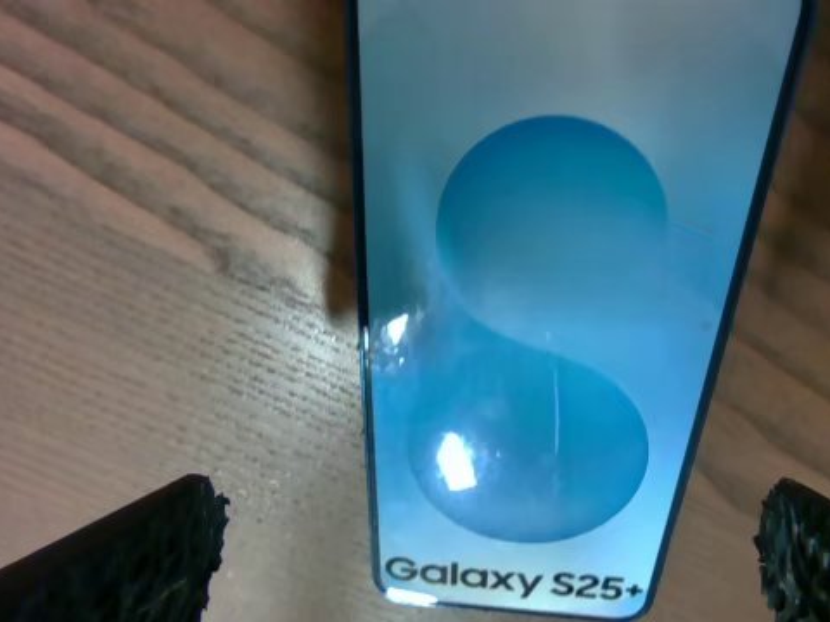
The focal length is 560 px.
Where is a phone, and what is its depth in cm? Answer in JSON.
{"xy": [569, 120], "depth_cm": 9.6}
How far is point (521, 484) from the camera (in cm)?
13.3
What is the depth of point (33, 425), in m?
0.141
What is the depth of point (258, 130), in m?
0.108
